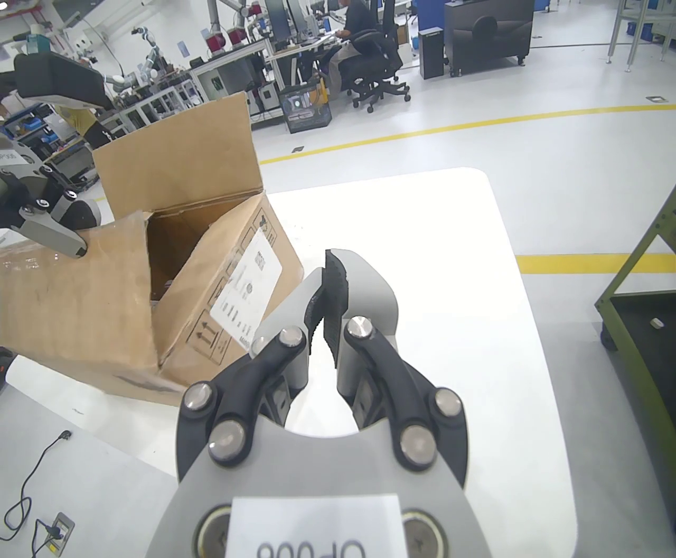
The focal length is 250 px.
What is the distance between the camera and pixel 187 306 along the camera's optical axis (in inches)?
8.92

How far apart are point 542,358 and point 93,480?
161.8 cm

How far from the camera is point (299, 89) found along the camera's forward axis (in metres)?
2.52

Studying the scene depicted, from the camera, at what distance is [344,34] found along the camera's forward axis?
2.58 meters

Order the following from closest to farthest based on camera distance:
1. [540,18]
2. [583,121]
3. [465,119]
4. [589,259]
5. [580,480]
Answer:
[580,480] → [589,259] → [583,121] → [465,119] → [540,18]

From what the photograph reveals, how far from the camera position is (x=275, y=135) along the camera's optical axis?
2.92m

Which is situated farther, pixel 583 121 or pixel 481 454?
pixel 583 121

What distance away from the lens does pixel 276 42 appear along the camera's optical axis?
8.383 ft

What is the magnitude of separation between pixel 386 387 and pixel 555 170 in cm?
182.2

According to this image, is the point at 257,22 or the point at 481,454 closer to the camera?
the point at 481,454

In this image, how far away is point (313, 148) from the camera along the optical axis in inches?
93.20

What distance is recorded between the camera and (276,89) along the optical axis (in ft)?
9.47

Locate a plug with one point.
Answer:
[67,435]

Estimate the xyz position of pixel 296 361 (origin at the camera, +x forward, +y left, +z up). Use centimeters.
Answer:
(8.1, 1.1, -3.0)

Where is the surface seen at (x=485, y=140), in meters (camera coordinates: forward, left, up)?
(1.674, -1.082, 0.894)

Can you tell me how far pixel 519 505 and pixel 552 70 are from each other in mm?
3502

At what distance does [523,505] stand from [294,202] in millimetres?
603

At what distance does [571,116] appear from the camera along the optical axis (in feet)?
5.21

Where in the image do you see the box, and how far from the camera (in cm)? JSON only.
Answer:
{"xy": [104, 297], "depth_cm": 21.0}
